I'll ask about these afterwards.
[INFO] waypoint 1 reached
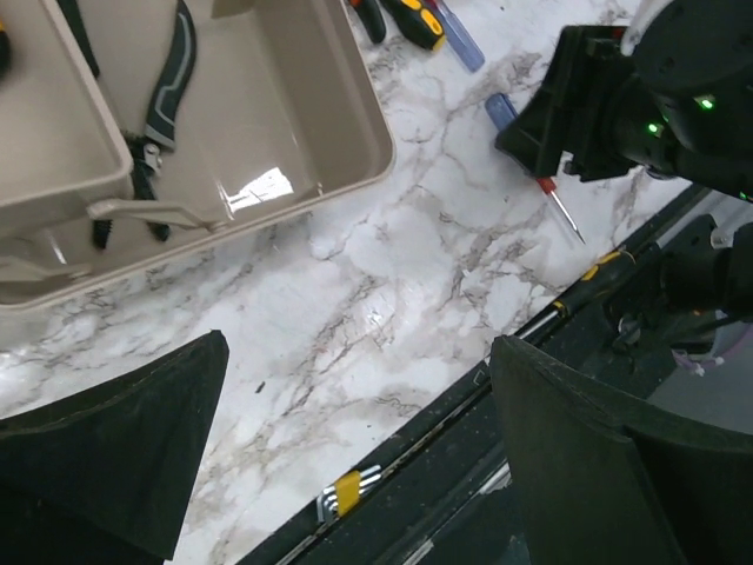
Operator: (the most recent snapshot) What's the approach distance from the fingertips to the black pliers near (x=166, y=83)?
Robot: 0.217 meters.
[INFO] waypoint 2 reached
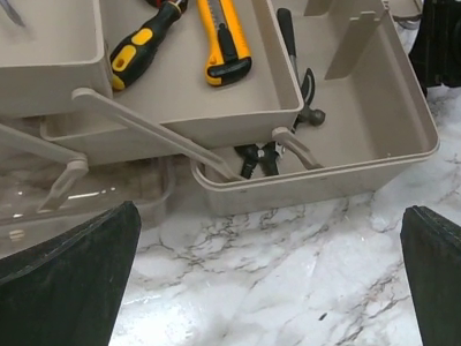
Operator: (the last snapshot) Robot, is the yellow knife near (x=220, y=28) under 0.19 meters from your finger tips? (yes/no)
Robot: No.
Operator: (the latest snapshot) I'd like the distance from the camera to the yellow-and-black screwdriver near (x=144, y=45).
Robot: About 0.337 meters from the camera.
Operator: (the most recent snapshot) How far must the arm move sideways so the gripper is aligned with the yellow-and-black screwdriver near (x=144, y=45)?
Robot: Something like 0.103 meters to the left.
